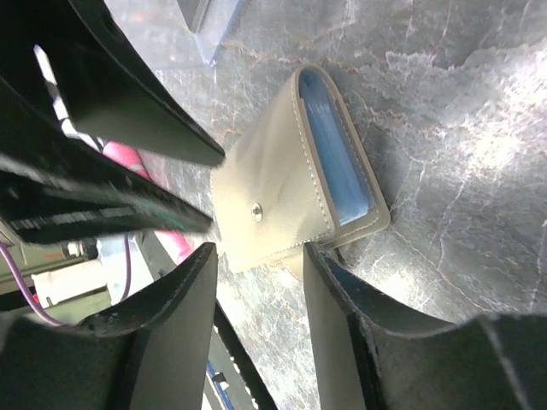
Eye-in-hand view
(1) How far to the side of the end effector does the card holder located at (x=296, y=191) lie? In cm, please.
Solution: 1.5 centimetres right
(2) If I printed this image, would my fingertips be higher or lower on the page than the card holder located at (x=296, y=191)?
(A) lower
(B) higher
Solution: A
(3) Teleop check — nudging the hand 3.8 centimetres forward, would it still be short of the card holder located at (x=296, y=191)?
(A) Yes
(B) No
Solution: B
